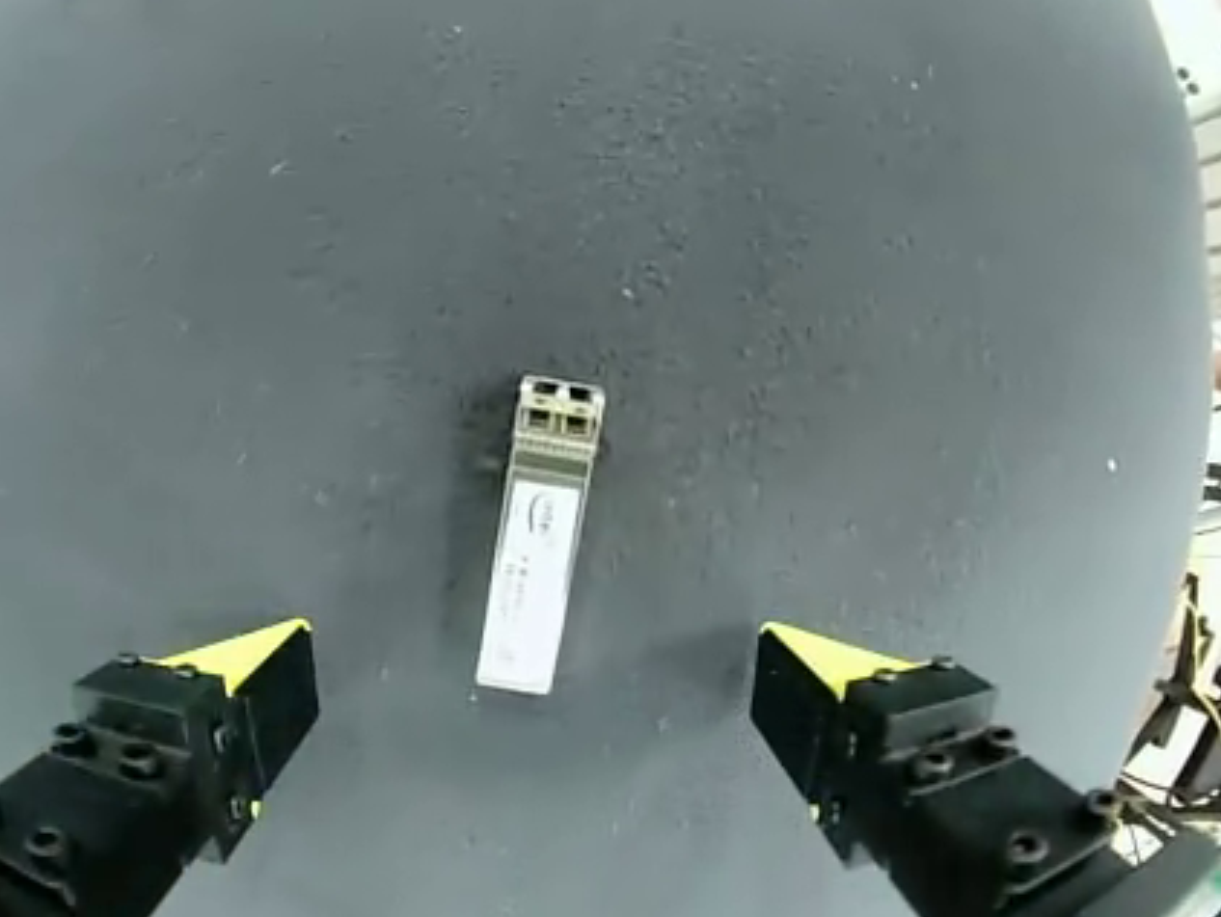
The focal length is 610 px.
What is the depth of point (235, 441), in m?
0.11
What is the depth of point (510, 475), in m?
0.10
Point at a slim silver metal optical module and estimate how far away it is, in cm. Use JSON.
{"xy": [556, 412], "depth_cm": 9.8}
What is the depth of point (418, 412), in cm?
10.6
